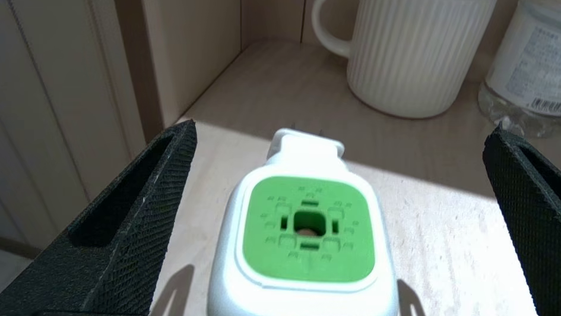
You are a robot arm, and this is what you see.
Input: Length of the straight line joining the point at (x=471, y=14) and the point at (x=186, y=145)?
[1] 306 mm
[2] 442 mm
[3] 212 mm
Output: 3
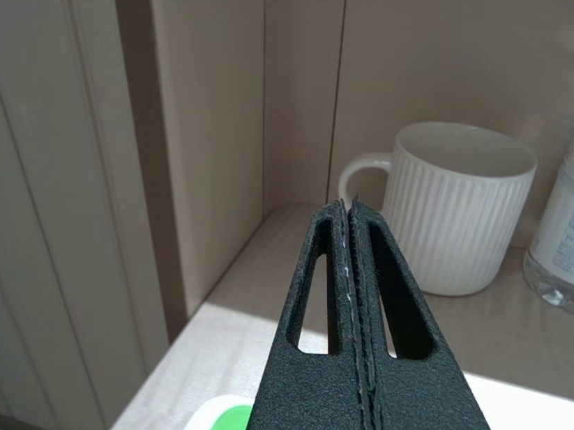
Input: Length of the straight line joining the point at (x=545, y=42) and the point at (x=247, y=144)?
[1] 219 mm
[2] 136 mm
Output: 1
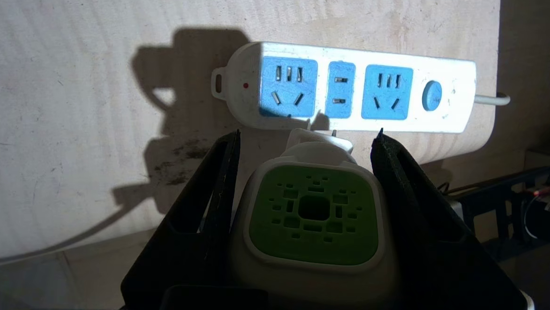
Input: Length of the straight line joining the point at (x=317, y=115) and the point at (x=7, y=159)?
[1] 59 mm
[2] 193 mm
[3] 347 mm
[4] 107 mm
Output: 2
